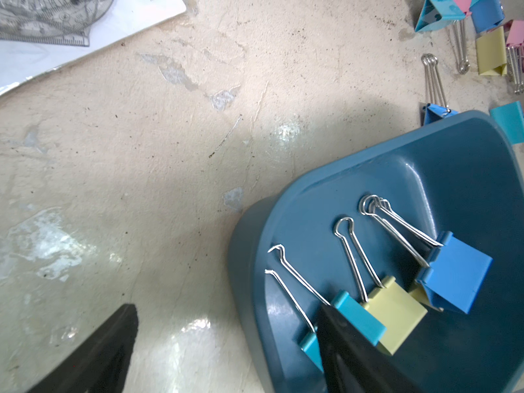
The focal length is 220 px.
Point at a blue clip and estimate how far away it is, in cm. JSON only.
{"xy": [437, 19], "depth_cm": 23.1}
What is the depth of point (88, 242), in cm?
12.0
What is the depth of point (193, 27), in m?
0.153
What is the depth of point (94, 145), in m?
0.125
